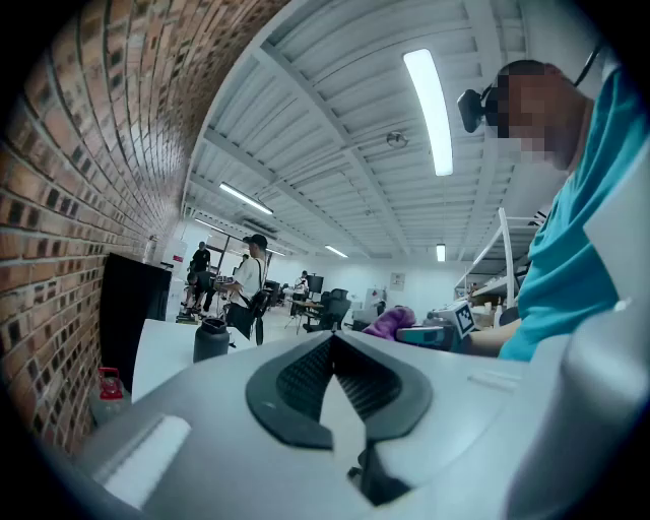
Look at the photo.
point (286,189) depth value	2.72m
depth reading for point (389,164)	1.88m
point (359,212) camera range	3.27m
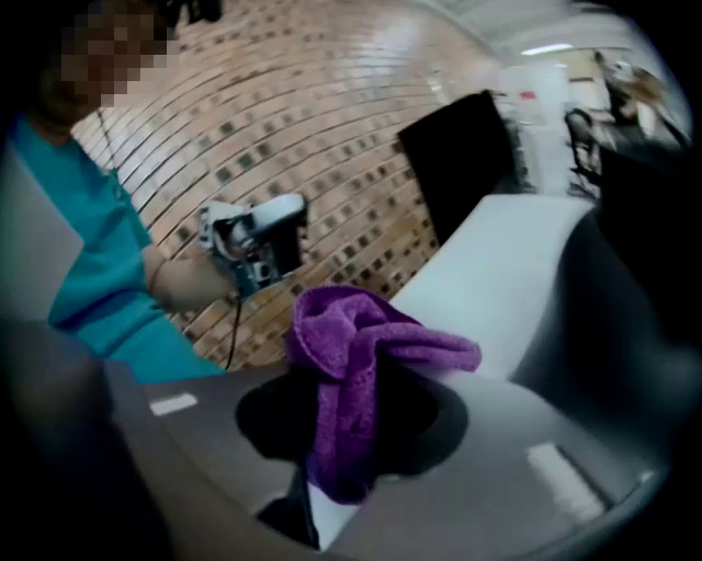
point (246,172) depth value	0.38m
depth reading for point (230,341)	0.48m
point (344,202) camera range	0.54m
